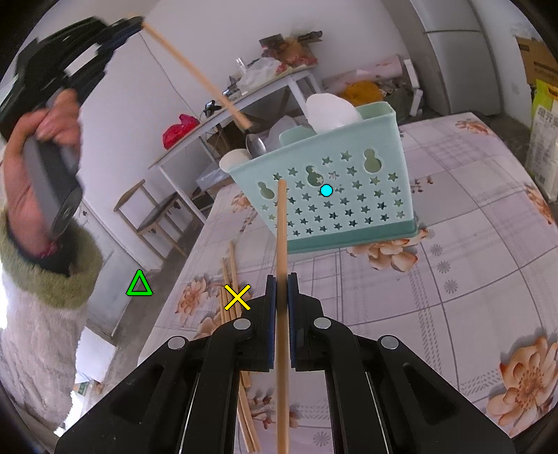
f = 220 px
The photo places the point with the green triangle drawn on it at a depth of 1669 mm.
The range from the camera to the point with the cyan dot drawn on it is 211 mm.
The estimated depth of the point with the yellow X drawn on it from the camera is 278 mm.
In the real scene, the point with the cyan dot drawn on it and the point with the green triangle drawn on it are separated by 2117 mm, point to point.
